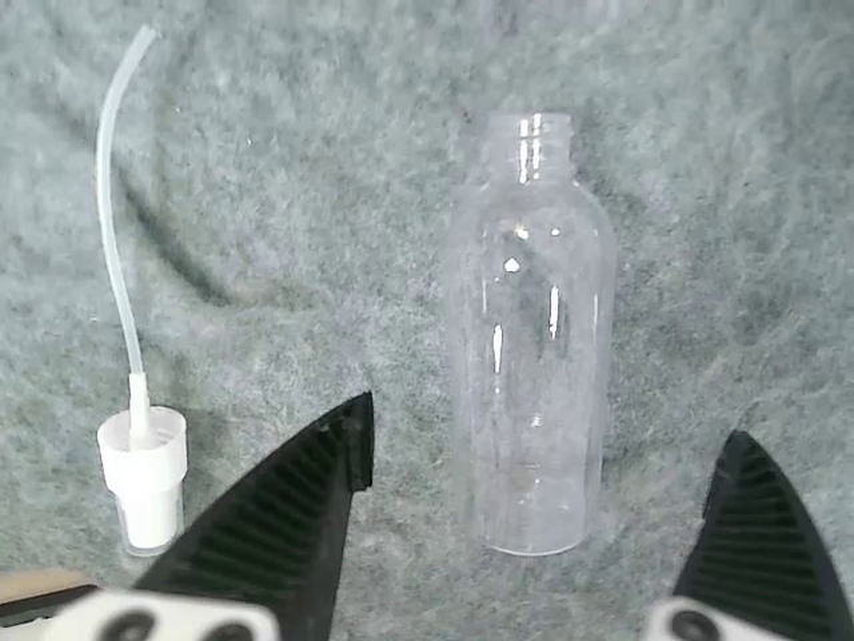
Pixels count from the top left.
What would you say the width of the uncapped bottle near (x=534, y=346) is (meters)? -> 0.050 m
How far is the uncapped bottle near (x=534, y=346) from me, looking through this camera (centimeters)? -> 18.9 cm
